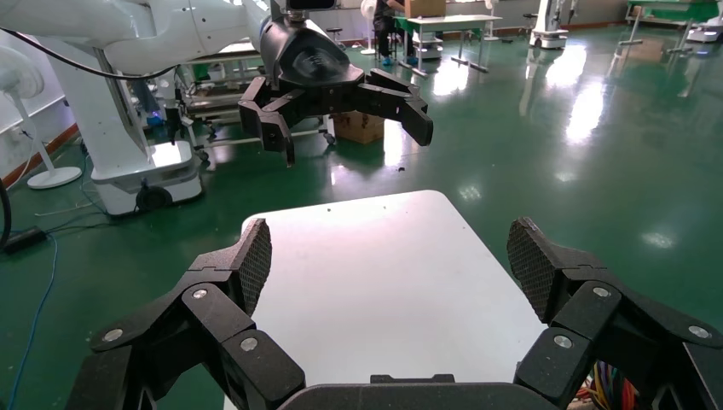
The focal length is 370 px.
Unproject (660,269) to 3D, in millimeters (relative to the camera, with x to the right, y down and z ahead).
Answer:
(1355, 276, 1684)

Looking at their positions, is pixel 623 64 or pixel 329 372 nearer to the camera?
pixel 329 372

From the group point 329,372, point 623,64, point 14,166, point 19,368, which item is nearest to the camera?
point 329,372

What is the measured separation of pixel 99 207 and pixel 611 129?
375.5 centimetres

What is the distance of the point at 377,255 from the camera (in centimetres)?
84.8

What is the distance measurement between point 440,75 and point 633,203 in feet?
9.78

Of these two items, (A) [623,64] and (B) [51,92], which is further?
(A) [623,64]

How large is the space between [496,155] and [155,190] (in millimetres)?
2210

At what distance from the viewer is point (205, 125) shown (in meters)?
3.19

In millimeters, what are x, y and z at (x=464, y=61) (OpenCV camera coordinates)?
(1325, -1946, 4904)

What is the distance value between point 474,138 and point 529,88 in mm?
1579

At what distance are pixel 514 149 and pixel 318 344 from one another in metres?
2.48

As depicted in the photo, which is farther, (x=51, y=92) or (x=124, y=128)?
(x=51, y=92)

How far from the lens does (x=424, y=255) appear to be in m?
0.84

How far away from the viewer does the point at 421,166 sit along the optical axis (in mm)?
2550

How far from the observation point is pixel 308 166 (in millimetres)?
2603

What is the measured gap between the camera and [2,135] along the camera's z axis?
8.573 ft

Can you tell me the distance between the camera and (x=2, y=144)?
2622mm

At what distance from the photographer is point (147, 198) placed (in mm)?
2090

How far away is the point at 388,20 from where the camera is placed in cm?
510.4

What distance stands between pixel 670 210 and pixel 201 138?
3.19 metres

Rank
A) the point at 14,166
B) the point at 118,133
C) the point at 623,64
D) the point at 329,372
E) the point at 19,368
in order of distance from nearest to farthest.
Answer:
the point at 329,372, the point at 19,368, the point at 118,133, the point at 14,166, the point at 623,64

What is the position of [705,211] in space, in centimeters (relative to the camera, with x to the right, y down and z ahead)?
(188.5, 1.2, 203.3)
